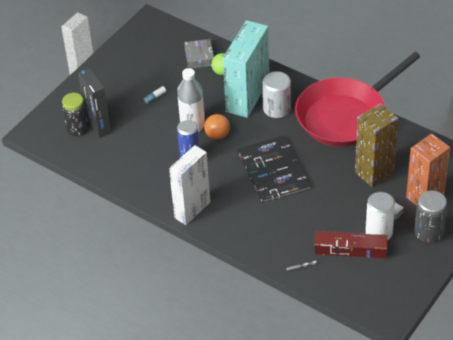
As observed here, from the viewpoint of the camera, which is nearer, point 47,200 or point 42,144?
point 42,144

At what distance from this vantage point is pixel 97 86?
11.196 feet

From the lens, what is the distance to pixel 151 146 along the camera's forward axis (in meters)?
3.499

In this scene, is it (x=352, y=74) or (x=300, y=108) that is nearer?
(x=300, y=108)

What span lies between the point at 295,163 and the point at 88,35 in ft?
5.365

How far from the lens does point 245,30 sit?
3.490 meters

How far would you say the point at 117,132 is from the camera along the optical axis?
11.609 feet

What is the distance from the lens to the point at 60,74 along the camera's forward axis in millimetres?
4984

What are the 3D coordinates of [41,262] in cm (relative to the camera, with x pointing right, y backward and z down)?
(-61.9, -438.3, 30.9)

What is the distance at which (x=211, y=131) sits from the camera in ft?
11.369

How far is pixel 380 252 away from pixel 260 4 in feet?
7.192

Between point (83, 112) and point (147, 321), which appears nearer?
point (83, 112)

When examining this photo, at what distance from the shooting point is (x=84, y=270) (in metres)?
4.354

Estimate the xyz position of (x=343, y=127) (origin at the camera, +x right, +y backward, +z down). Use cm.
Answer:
(31.4, -351.2, -11.5)

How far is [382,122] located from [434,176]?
0.609ft

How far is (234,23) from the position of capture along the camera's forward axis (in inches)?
202.12

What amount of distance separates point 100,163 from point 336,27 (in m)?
1.879

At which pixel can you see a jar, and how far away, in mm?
[430, 216], 3165 mm
